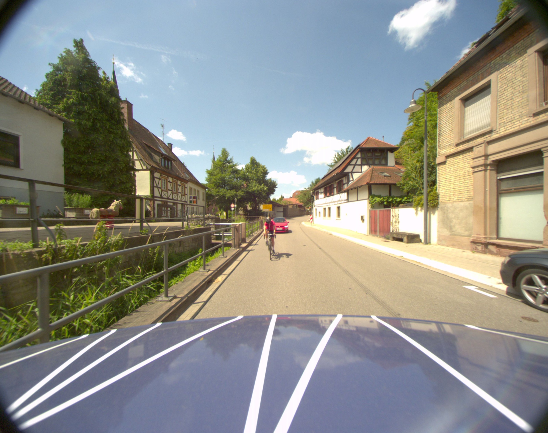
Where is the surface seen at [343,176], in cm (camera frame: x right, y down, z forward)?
(648, -401, 1824)

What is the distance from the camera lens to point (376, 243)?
1079 centimetres

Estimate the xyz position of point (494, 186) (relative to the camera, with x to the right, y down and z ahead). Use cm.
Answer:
(747, -108, 656)

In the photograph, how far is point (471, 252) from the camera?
23.0 ft

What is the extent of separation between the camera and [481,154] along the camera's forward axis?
671 cm

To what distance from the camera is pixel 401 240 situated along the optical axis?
9767mm

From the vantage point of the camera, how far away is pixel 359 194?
1584 centimetres

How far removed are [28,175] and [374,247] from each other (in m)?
18.8

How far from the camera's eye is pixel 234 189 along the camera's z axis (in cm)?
4218

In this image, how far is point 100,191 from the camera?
13917 mm

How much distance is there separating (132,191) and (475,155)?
2168 centimetres

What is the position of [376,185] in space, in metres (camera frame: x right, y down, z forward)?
(7.23, -2.34, 13.73)

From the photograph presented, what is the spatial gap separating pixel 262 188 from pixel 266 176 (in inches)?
166

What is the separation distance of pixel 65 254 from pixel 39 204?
13.8m

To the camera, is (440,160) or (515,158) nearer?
(515,158)

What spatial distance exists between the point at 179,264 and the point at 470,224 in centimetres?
1040

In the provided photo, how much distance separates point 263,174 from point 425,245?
38933 mm

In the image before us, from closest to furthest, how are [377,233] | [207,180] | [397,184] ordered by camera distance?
[397,184]
[377,233]
[207,180]

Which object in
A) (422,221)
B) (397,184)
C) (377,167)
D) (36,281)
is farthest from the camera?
(377,167)

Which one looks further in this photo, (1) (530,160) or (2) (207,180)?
(2) (207,180)

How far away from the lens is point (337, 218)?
2055cm

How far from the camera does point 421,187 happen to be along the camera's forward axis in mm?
10354
